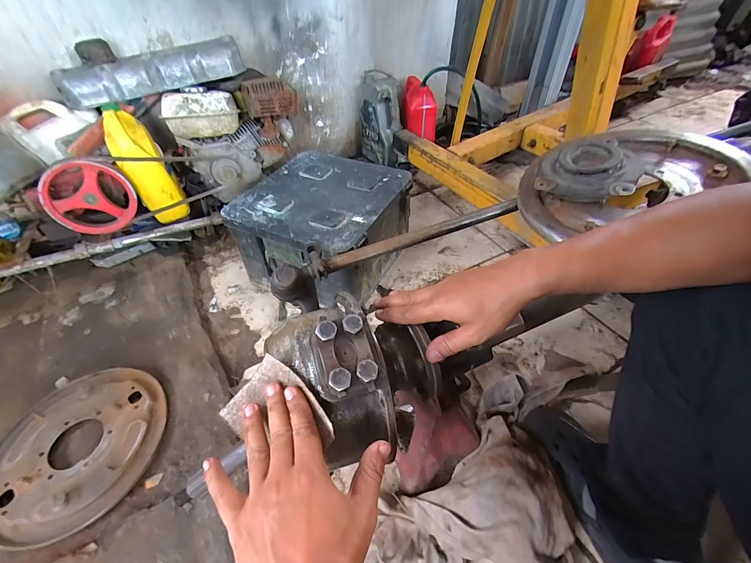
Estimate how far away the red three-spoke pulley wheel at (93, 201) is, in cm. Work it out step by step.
Edges: (38, 196), (137, 196)
Physical size ≈ 25.0 cm
Apparent size = 137 − 38 = 99 px
Focal length ≈ 340 px
Depth = focal length × physical size / apparent size = 340 × 25.0 / 99 = 85.9 cm
